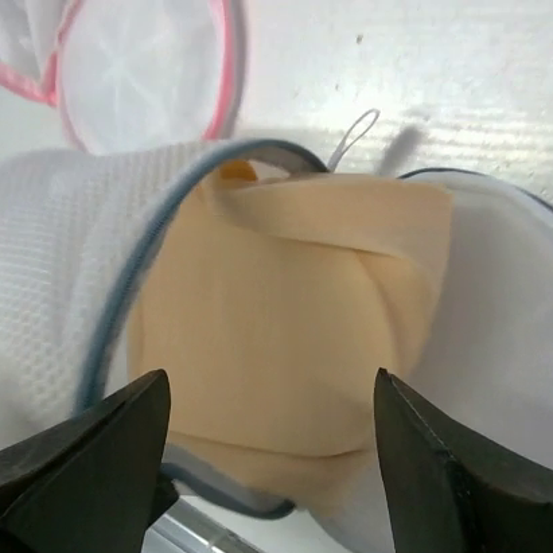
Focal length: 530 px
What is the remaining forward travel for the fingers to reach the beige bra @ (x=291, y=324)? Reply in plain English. Along where the gripper points, the separation between its tips and the beige bra @ (x=291, y=324) is 3.5 centimeters.
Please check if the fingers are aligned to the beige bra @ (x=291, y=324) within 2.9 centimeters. Yes.
